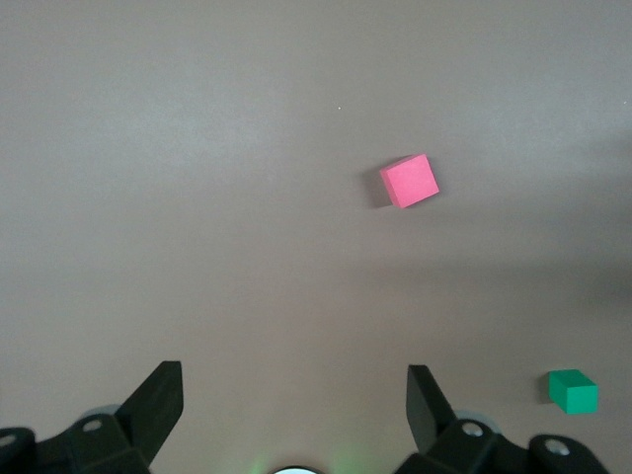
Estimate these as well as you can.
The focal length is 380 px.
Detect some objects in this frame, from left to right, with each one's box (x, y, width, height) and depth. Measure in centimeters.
- pink cube: [380, 155, 59, 53], 54.4 cm
- green cube: [549, 369, 49, 45], 61.7 cm

